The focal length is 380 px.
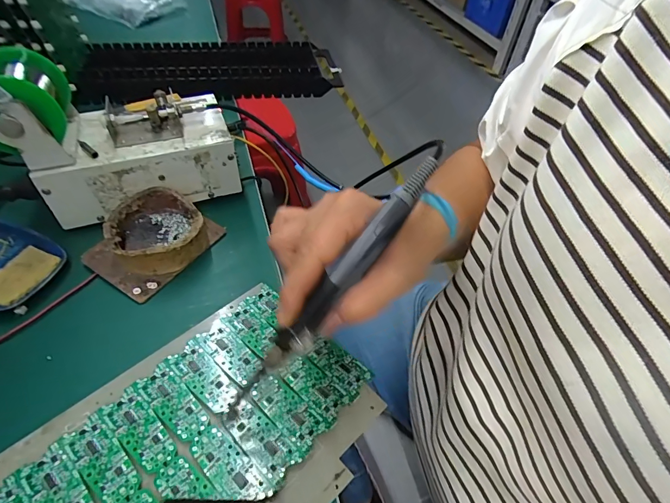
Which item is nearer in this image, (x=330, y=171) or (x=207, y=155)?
(x=207, y=155)

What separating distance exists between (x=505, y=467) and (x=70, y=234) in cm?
42.5

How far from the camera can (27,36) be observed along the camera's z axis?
478 millimetres

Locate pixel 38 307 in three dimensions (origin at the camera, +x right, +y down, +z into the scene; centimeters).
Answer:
(-25.2, 4.8, 32.8)

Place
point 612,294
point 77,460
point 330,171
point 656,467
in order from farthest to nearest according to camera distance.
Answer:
point 330,171, point 77,460, point 612,294, point 656,467

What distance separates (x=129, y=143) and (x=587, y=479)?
429 millimetres

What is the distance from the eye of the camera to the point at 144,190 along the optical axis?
0.377 metres

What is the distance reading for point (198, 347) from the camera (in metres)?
0.305

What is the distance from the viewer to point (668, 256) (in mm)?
183

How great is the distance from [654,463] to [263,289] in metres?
0.277

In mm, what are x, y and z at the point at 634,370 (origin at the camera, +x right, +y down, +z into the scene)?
(141, 56, 181)

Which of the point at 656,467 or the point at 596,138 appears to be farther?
the point at 596,138

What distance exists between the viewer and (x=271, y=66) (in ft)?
2.005

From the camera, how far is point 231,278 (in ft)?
1.186

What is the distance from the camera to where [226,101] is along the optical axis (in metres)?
0.589

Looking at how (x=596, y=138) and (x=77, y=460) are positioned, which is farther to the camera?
(x=77, y=460)

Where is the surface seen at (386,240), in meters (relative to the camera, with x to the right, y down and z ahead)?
(0.031, -0.006, 0.234)

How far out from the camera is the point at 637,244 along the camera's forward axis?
19.0 centimetres

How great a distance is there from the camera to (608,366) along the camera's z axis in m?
0.189

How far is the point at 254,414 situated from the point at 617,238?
248 mm

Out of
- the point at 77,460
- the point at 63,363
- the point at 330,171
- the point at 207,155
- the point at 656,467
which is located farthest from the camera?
the point at 330,171

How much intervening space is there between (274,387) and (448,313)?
0.158m

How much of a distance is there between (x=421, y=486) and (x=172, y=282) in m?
0.381
